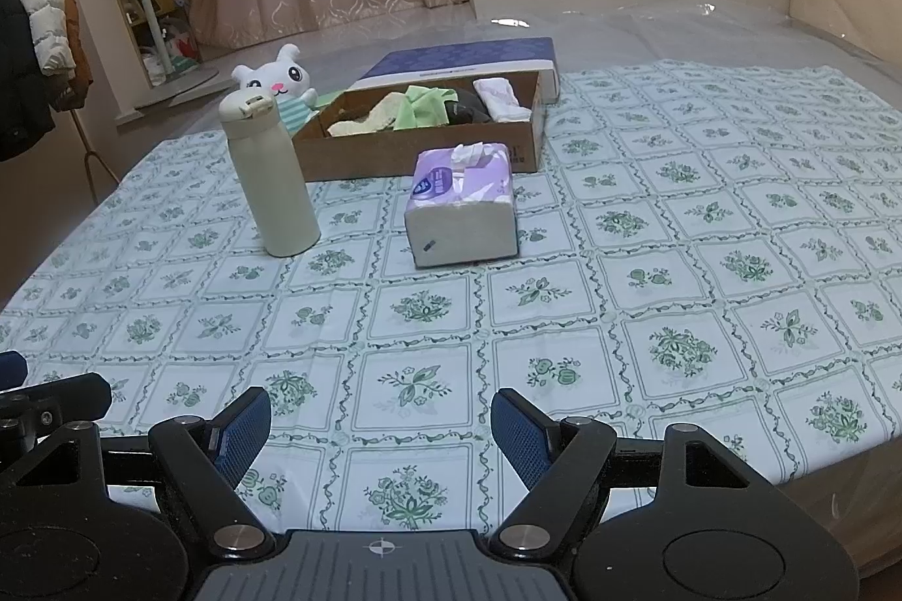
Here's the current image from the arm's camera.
Query: The brown cardboard box located at <376, 154> and the tissue pack located at <460, 216>: which of them is farther from the lens?
Result: the brown cardboard box
Query: Estimate the tissue pack located at <460, 216>'s real width, not how big it looks in the image.
Result: 9.5 cm
Query: Give me the depth of the floral cloth located at <709, 266>.
Result: 35.7 cm
